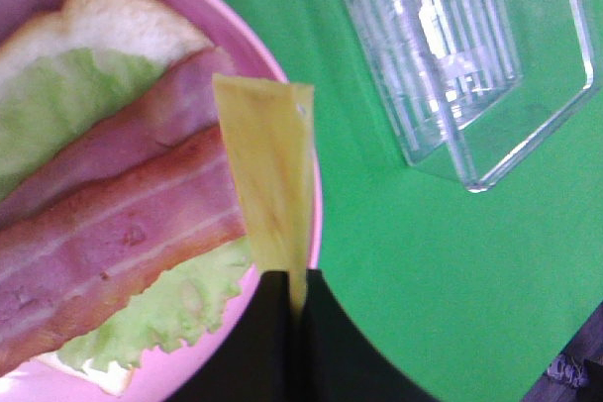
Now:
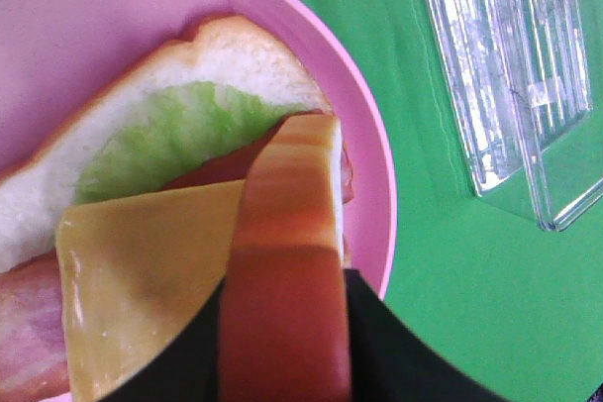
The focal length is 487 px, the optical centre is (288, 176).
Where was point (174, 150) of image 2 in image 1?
[61, 122]
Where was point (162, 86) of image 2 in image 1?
[35, 58]
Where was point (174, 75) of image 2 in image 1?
[53, 47]
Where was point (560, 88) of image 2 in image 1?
[486, 57]
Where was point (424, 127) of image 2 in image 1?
[347, 101]
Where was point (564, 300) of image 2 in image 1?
[516, 270]
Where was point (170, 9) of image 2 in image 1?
out of view
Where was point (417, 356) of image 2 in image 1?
on the gripper
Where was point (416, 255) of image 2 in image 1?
[353, 232]
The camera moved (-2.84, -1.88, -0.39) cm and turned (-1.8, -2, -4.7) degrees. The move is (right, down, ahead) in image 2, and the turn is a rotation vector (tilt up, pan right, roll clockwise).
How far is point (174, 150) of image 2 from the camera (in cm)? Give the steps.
Match in image 1: (61, 122)
Lens distortion: small
Corrected for the turn = (61, 122) rotated by (1.8, 2, 4.7) degrees = (86, 90)
Parallax in x = 86 - 174 = -88 px
Pixels from centre = 86 - 288 = -202 px
Depth = (focal length * move right - pixels from centre * move ahead) / parallax = (487 * (-2.84) - (-202) * (-0.39)) / (-88) = (-1383.08 - 78.78) / (-88) = -1461.86 / (-88) = 16.6 cm
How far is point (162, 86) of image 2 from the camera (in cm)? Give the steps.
Match in image 1: (35, 58)
Lens distortion: small
Corrected for the turn = (35, 58) rotated by (1.8, 2, 4.7) degrees = (65, 24)
Parallax in x = 65 - 162 = -97 px
Pixels from centre = 65 - 288 = -223 px
Depth = (focal length * move right - pixels from centre * move ahead) / parallax = (487 * (-2.84) - (-223) * (-0.39)) / (-97) = (-1383.08 - 86.97) / (-97) = -1470.05 / (-97) = 15.2 cm
